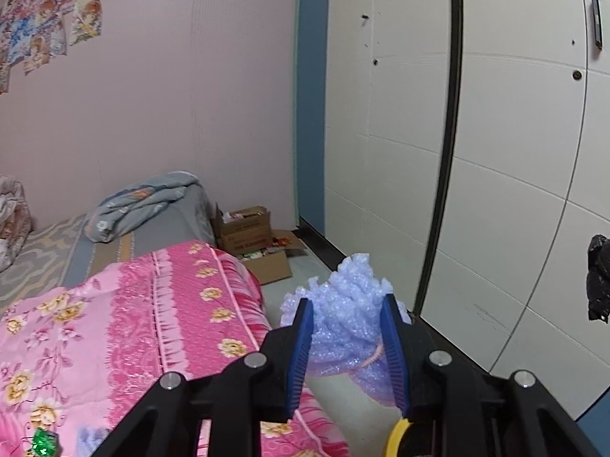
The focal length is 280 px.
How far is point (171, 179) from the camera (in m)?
1.215
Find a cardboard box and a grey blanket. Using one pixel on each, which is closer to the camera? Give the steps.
Cardboard box: pixel (246, 235), depth ~ 148.3 cm
Grey blanket: pixel (136, 204), depth ~ 96.6 cm
Comparison: 96.6 < 148.3
Answer: grey blanket
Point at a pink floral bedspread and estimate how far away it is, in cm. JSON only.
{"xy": [166, 306], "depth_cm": 52.0}
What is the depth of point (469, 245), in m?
0.801
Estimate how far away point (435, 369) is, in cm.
7.0
